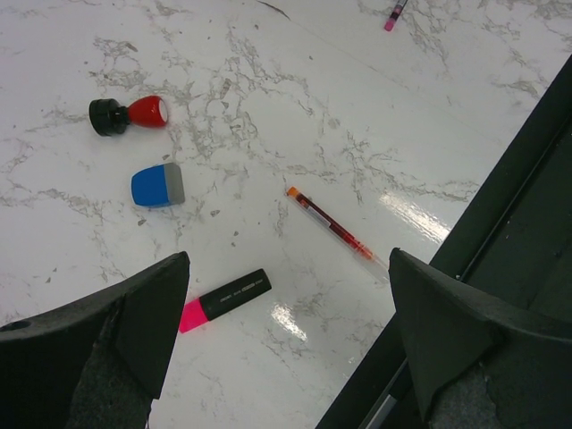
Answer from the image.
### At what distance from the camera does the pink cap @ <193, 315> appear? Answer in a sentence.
From the look of it, the pink cap @ <193, 315> is 14.1 inches from the camera.

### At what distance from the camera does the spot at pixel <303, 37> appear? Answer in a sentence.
From the look of it, the spot at pixel <303, 37> is 16.2 inches from the camera.

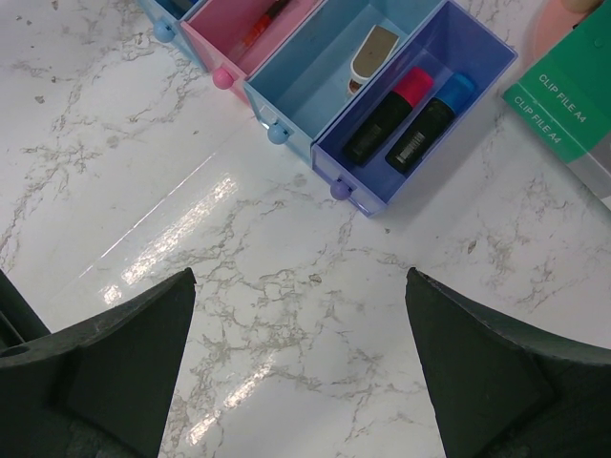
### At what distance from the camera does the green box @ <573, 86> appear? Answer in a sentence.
From the look of it, the green box @ <573, 86> is 12.3 inches from the camera.

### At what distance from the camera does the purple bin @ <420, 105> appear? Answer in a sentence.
From the look of it, the purple bin @ <420, 105> is 14.0 inches from the camera.

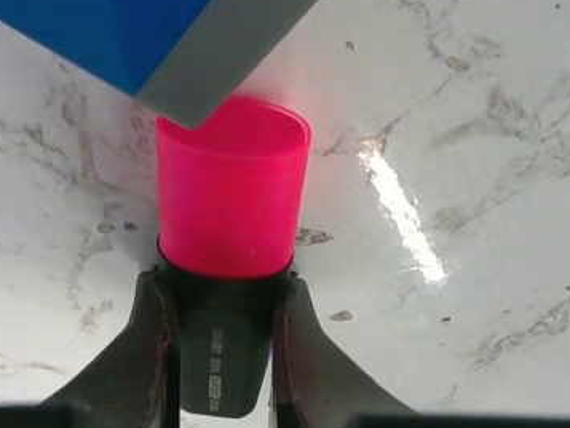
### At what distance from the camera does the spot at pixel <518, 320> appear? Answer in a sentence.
From the look of it, the spot at pixel <518, 320> is 6.6 inches from the camera.

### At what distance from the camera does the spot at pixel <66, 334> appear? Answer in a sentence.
From the look of it, the spot at pixel <66, 334> is 6.5 inches from the camera.

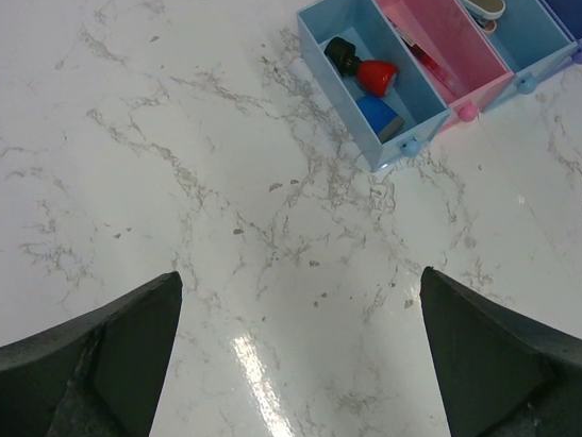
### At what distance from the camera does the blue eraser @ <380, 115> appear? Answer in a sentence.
From the look of it, the blue eraser @ <380, 115> is 17.2 inches from the camera.

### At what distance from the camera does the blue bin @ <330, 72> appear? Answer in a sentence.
From the look of it, the blue bin @ <330, 72> is 16.1 inches from the camera.

